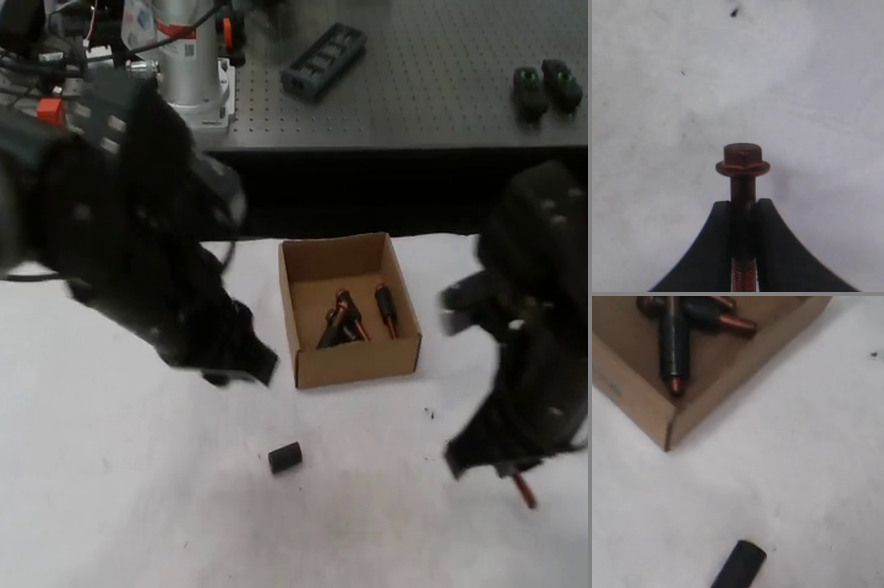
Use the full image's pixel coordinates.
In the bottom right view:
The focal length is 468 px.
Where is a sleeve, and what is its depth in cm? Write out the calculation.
Pixel: (738, 573)
Edge pixels: (724, 565), (752, 582)
Size in pixels = sqrt((752 - 724)**2 + (582 - 565)**2) = 33 px
Actual size ~ 1.6 cm
Depth = focal length * actual size / size in pixels = 468 * 1.6 / 33 = 22.7 cm
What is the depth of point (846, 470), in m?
0.258
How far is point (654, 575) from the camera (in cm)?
22.8
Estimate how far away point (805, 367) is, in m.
0.269
